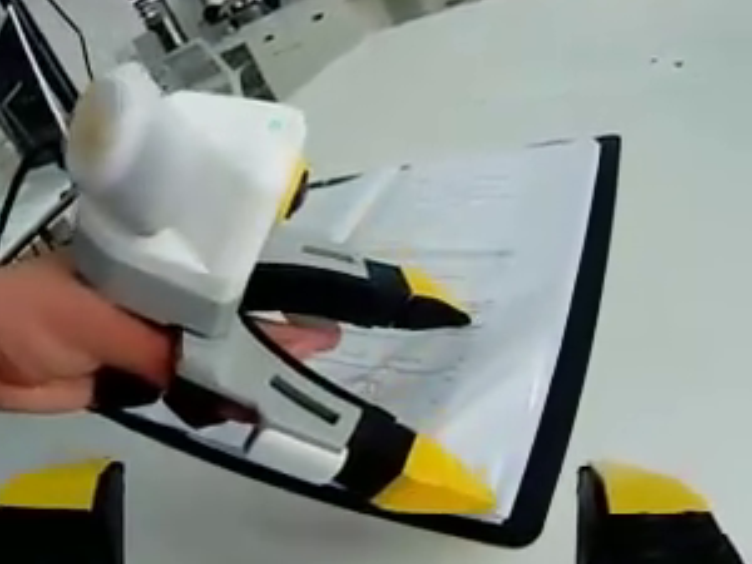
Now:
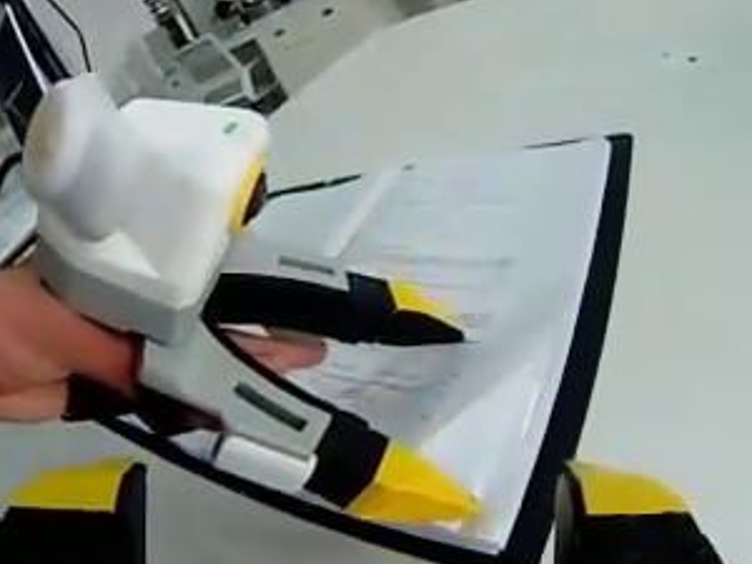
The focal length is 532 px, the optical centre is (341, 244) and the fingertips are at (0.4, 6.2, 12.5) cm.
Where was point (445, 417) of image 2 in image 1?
[459, 404]
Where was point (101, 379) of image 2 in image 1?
[135, 372]
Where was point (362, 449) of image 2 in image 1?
[390, 443]
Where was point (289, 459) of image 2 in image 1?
[322, 452]
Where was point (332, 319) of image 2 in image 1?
[351, 305]
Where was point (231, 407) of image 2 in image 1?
[268, 400]
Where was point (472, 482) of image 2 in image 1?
[488, 473]
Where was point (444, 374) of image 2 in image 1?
[451, 359]
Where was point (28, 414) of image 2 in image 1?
[51, 406]
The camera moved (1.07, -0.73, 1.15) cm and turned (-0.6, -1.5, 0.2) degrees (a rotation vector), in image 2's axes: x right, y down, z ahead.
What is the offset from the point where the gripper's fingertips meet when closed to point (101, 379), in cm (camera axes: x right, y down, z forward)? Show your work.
Match in image 1: (135, 372)
Lens distortion: too large to triangulate
Estimated depth ≈ 17.3 cm
Right of the camera ≈ -8.6 cm
Down from the camera ≈ 4.9 cm
From the fingertips = (right, down, depth) - fingertips = (-8.6, 4.9, 17.3) - (0.4, 6.2, 12.5) = (-9.0, -1.3, 4.8) cm
Between the fingers? no
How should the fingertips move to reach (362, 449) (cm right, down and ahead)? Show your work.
Match in image 1: (390, 443)
Lens distortion: too large to triangulate
Estimated depth ≈ 17.2 cm
Right of the camera ≈ 0.7 cm
Down from the camera ≈ 7.0 cm
From the fingertips = (right, down, depth) - fingertips = (0.7, 7.0, 17.2) - (0.4, 6.2, 12.5) = (0.3, 0.8, 4.7) cm
Between the fingers? no
